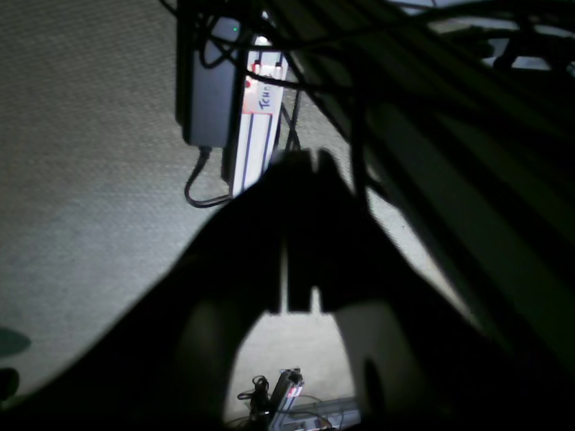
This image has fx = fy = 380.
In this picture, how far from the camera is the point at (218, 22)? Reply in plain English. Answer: From where the picture was taken, the point at (218, 22) is about 47.6 cm away.
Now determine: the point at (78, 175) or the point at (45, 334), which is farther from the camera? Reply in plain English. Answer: When the point at (78, 175) and the point at (45, 334) are compared by camera distance, the farther is the point at (45, 334).
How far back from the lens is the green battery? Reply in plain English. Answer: I'd need a view that shows the green battery, and this one doesn't.
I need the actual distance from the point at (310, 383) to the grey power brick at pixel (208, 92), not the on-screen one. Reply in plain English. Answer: From the point at (310, 383) to the grey power brick at pixel (208, 92) it is 113.1 cm.
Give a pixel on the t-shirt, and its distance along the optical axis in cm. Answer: The camera can't see the t-shirt from here.
